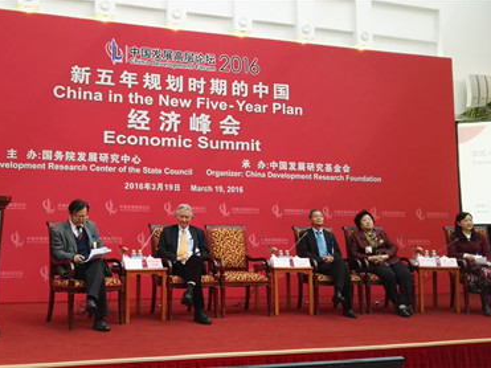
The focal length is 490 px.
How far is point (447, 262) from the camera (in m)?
5.97
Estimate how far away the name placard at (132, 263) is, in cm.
512.4
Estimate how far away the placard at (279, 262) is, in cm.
576.9
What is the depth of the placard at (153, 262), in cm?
527.0
